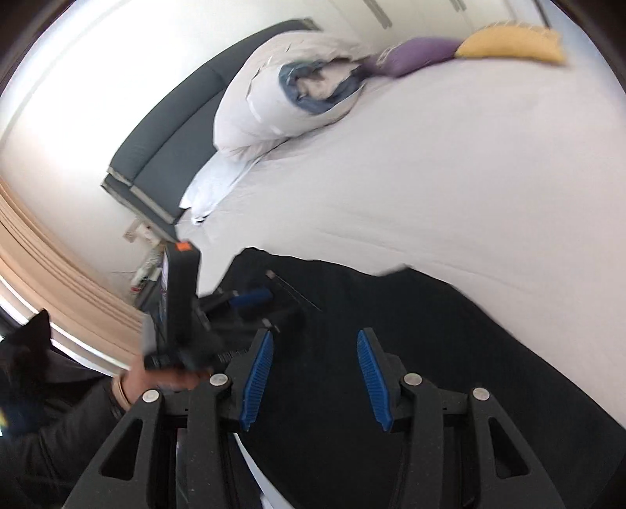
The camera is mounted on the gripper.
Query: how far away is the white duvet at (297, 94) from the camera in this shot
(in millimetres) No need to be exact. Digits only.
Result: 576
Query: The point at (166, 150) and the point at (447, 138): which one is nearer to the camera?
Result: point at (447, 138)
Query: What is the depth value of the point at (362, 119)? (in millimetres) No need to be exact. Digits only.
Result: 591
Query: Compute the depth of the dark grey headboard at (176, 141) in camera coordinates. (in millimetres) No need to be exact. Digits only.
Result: 1179
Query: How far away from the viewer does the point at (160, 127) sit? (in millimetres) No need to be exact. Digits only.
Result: 1088
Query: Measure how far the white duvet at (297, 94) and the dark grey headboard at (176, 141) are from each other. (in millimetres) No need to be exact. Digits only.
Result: 1061
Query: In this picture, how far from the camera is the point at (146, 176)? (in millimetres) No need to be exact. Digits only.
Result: 1175
